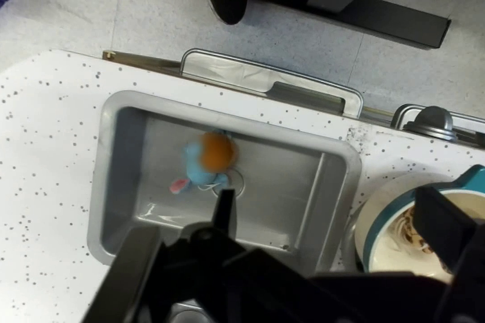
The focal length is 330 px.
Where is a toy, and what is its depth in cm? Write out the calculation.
Location: (210, 154)
Endpoints: (184, 157), (224, 172)
Span in the image = sqrt((224 - 184)^2 + (172 - 157)^2) = 43 px
Actual span ≈ 5.0 cm
Distance = focal length * actual span / span in the image = 330 * 5.0 / 43 = 38.4 cm
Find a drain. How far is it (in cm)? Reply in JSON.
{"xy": [236, 178], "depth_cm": 39.4}
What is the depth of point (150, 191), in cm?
40.0
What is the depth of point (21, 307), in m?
0.36
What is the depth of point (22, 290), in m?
0.36
